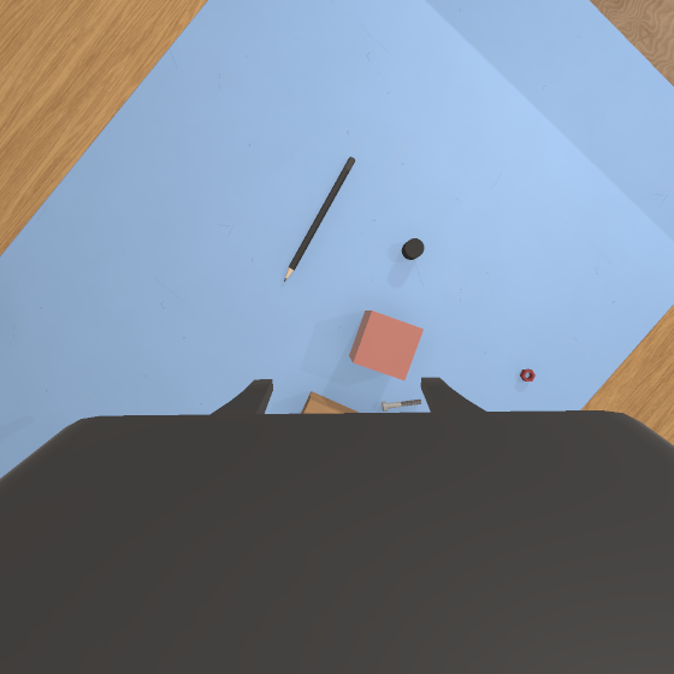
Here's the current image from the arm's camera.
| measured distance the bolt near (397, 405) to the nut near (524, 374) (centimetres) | 14.6 |
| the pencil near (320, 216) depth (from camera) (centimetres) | 37.9 |
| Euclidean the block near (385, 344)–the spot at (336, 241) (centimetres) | 12.8 |
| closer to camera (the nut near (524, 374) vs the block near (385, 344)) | block |
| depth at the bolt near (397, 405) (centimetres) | 39.6 |
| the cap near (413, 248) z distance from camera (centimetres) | 37.6 |
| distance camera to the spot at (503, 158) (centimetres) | 39.1 |
